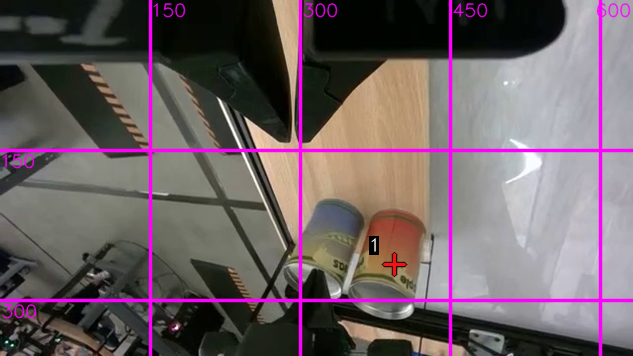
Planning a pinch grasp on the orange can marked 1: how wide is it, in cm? 6.2 cm
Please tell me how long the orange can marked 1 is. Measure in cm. 11.3 cm
